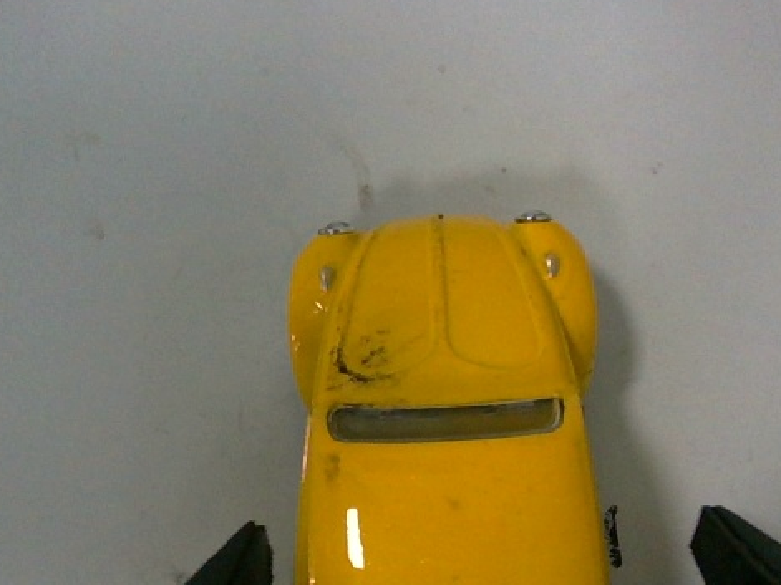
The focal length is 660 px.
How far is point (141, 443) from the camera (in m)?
0.115
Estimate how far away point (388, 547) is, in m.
0.081
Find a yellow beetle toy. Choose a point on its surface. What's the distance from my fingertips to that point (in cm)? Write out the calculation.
Where the fingertips would meet: at (452, 529), depth ≈ 10.0 cm
Yellow beetle toy: at (448, 456), depth ≈ 8.4 cm
Ahead = object depth − fingertip depth = 8.4 − 10.0 = -1.6 cm
Right of the fingertips ≈ -0.2 cm
Down from the fingertips ≈ -1.3 cm
Distance = √(ahead² + right² + down²) = √((-1.6)² + (-0.2)² + (-1.3)²) = 2.1 cm
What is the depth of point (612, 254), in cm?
12.5
